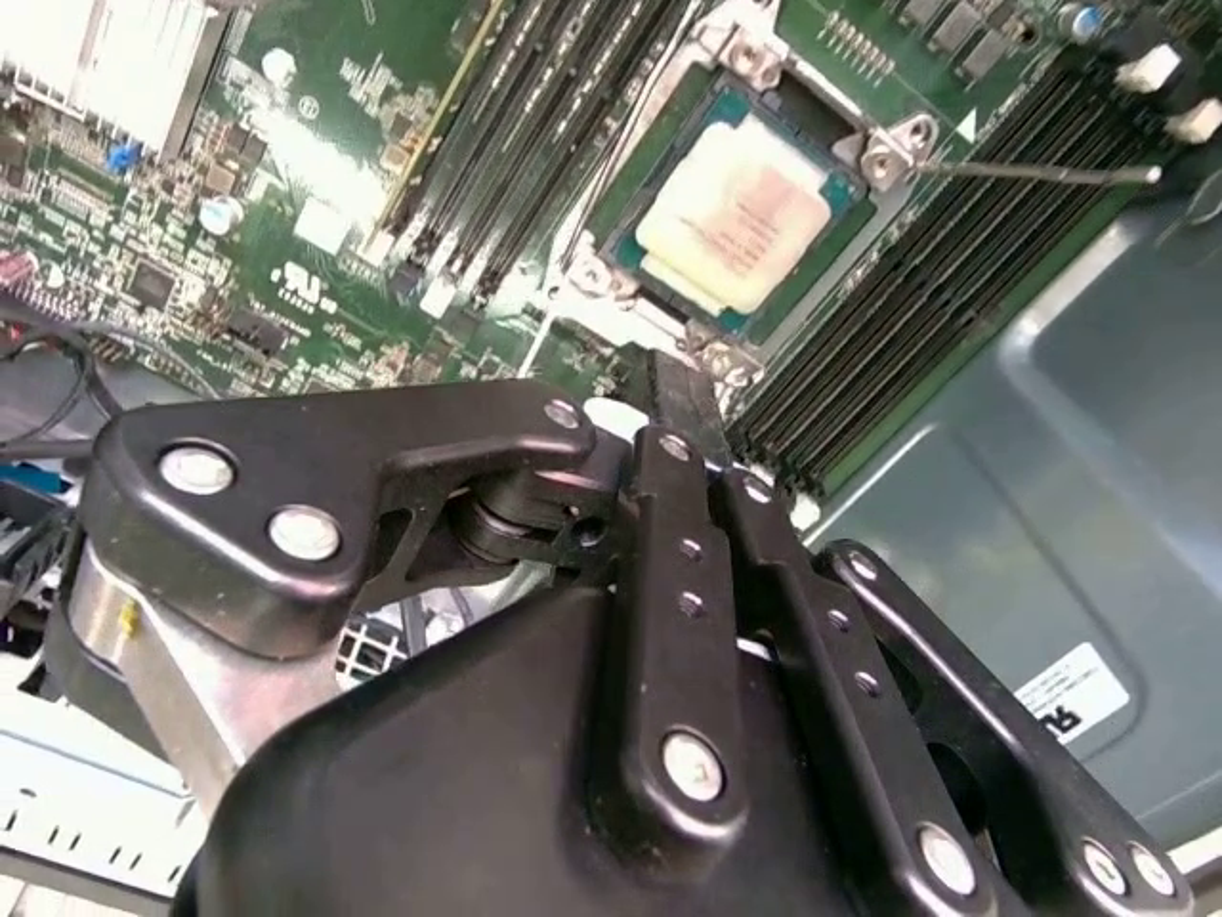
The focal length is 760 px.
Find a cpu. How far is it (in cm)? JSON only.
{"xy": [745, 213], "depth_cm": 20.6}
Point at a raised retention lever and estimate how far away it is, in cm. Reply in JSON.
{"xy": [1032, 172], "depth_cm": 16.3}
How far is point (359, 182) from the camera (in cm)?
21.0
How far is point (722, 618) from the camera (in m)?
0.083
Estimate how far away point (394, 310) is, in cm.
23.1
